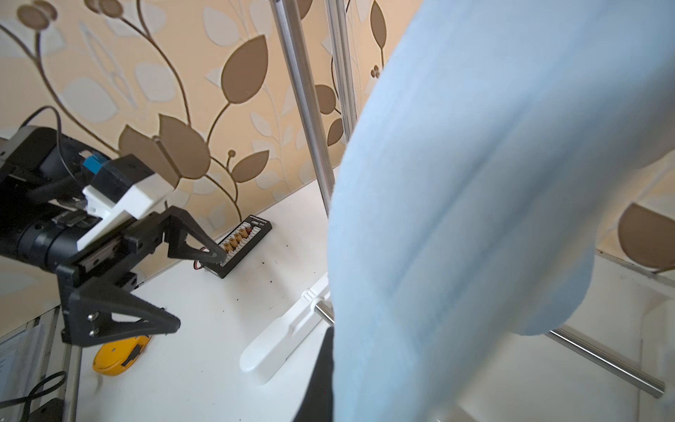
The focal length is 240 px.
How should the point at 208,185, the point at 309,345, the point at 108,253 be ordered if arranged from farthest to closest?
the point at 208,185 > the point at 309,345 > the point at 108,253

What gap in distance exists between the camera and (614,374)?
0.27m

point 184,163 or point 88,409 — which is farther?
point 184,163

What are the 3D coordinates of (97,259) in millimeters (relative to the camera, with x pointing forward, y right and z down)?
(230, -240, 48)

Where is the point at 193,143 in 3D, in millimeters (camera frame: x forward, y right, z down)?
(514, -327, -128)

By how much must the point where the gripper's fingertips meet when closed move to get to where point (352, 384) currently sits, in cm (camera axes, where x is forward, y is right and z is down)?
(-3.3, 0.2, -0.7)

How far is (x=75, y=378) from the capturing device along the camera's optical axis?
0.36m

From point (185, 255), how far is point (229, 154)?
316 mm

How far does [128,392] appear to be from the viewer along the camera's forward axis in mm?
337

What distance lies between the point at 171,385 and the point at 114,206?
269 mm

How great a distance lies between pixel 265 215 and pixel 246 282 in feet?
0.61

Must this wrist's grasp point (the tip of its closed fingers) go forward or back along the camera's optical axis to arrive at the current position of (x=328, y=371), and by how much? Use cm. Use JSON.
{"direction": "back", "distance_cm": 2.3}

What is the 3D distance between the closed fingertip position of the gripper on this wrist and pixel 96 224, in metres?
0.27

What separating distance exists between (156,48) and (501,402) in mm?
714

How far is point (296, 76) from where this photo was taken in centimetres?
22.9

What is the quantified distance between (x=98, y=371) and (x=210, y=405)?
193mm

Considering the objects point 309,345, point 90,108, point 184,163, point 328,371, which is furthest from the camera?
point 184,163

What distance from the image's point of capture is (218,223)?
62.0 cm

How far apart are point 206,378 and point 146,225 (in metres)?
0.22

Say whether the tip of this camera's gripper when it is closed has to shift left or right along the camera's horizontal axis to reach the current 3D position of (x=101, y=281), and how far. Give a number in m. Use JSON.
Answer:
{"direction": "left", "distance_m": 0.223}

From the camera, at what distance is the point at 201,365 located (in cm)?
34.9

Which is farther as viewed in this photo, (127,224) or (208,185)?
(208,185)

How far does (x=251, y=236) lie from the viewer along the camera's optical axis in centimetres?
51.6

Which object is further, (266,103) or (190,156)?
(266,103)

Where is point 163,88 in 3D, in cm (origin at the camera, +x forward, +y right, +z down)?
(44.9, -34.3, -20.9)

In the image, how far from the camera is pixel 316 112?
251 millimetres

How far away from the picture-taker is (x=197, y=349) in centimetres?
36.7
